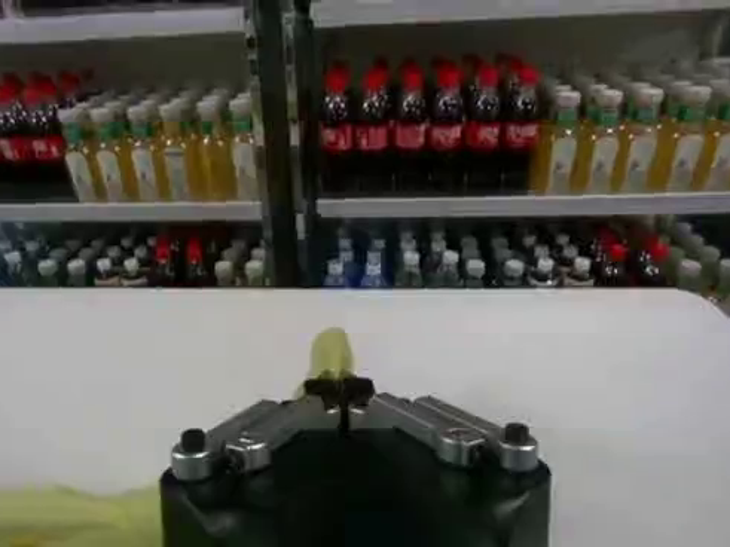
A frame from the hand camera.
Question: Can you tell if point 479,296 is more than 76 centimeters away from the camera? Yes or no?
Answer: No

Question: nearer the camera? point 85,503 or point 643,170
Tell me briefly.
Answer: It's point 85,503.

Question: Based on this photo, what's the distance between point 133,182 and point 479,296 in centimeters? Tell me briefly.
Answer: About 83.2 centimeters, straight-line.

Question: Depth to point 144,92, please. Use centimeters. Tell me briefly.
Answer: About 120.5 centimeters.

